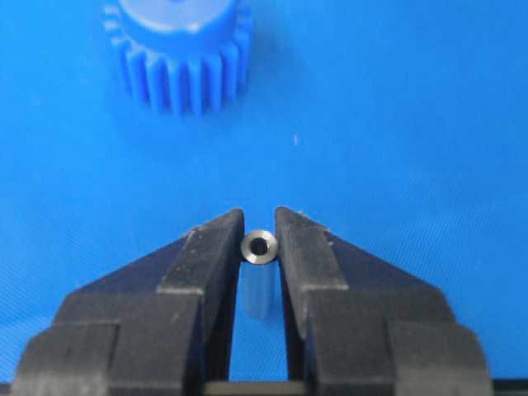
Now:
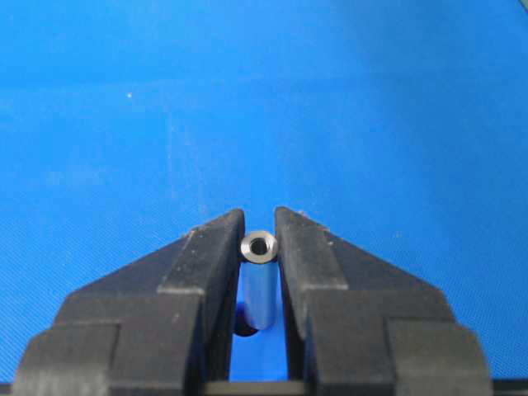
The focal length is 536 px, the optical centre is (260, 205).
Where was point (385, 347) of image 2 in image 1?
on the gripper
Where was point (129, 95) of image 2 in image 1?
out of view
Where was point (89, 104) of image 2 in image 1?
out of view
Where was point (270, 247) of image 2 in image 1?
moved
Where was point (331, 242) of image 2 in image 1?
on the gripper
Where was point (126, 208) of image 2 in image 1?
out of view
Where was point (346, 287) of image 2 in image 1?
on the gripper
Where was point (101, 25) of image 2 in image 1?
out of view
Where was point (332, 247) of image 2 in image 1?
on the gripper
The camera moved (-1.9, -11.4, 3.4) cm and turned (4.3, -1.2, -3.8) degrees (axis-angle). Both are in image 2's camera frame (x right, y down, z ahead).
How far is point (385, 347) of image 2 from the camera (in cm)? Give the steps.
Same point in image 1: it moves with the camera, so can't triangulate
Depth by eye ≈ 7.2 cm
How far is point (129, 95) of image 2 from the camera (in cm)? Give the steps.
Same point in image 1: out of view, so can't triangulate
Depth by eye ≈ 31.1 cm
